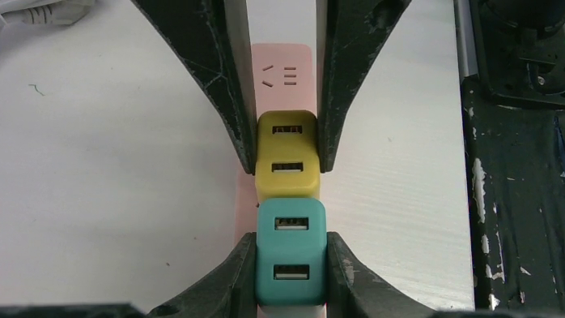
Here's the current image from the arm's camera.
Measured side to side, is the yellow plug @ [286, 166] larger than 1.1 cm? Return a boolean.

True

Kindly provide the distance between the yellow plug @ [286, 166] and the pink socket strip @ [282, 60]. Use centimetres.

11.6 cm.

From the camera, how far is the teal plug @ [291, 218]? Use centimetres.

12.9 cm.

